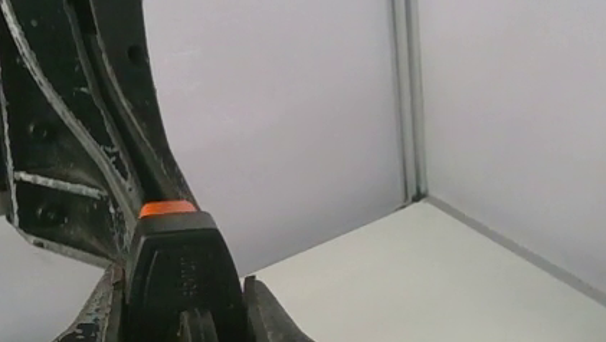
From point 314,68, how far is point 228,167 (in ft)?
0.63

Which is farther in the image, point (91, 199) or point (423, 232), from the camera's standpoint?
point (423, 232)

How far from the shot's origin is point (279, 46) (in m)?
0.90

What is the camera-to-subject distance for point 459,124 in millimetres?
958

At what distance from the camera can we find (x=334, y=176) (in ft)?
3.37

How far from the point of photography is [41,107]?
18.7 cm

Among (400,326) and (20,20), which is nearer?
(20,20)

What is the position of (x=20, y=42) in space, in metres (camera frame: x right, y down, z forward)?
(-0.084, -0.039, 0.178)

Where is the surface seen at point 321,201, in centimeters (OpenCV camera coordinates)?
(2.6, 5.2, 103.2)

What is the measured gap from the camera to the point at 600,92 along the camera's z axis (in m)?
0.73

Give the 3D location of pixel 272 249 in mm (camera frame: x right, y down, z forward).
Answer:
(-53, 129, 1016)

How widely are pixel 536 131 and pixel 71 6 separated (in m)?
0.74

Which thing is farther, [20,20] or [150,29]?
[150,29]

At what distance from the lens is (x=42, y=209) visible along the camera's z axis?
196 millimetres

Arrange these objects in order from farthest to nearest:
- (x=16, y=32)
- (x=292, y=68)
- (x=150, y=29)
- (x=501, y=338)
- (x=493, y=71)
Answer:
(x=292, y=68) → (x=493, y=71) → (x=150, y=29) → (x=501, y=338) → (x=16, y=32)

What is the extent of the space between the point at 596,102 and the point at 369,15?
34.4cm

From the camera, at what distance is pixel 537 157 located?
2.789ft

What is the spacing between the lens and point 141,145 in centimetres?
17.3

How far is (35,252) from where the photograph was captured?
81.6 centimetres

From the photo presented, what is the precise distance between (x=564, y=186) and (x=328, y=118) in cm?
33.7

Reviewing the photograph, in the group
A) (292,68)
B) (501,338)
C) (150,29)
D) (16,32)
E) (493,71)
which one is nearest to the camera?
(16,32)

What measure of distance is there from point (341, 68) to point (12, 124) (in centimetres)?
79.8

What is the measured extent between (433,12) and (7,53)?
80.7cm
